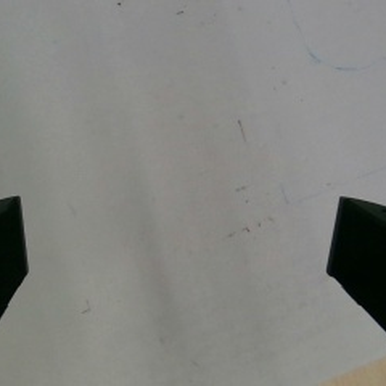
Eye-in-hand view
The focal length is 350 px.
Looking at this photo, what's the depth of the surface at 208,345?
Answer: Around 23.3 centimetres
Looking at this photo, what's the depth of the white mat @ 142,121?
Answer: Around 22.9 centimetres
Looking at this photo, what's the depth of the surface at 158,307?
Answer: Around 22.7 centimetres
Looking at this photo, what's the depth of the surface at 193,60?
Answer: Around 23.8 centimetres
